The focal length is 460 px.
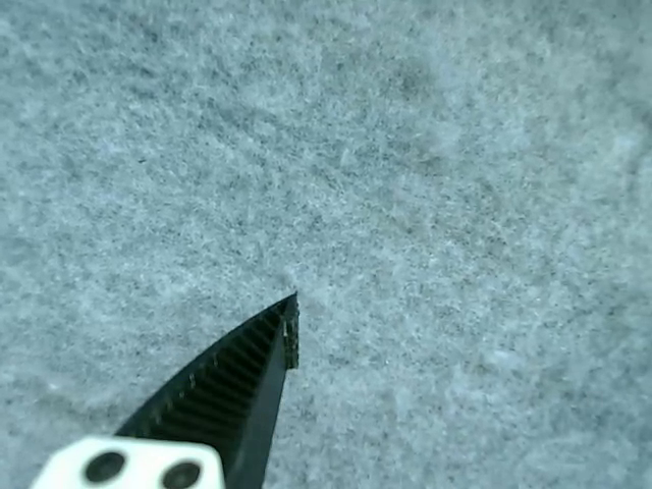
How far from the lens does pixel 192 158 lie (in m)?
0.127

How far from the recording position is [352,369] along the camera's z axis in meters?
0.144

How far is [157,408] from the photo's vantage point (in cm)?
8.7

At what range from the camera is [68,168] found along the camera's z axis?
123mm

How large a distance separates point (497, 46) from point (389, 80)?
0.034 m

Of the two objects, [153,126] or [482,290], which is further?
[482,290]

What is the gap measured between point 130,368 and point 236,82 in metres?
0.087

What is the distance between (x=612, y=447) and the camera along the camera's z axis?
162mm

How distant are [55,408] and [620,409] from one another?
183mm

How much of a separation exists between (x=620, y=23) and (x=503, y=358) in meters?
0.109

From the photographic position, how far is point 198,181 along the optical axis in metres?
0.128

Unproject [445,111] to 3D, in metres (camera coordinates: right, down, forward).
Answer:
(0.035, -0.039, 0.134)

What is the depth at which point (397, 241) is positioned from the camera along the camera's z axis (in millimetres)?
139

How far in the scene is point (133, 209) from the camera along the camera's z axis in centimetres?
12.7

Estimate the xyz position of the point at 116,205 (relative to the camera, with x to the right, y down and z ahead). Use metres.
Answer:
(-0.057, -0.011, 0.126)

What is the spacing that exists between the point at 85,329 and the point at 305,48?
100 mm

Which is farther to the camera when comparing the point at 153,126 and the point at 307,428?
the point at 307,428

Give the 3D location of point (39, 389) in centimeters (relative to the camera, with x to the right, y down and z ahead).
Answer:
(-8.2, 4.1, 13.2)

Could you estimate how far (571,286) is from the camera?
0.149 m

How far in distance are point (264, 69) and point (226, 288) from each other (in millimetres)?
62

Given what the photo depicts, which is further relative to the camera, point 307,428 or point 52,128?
point 307,428
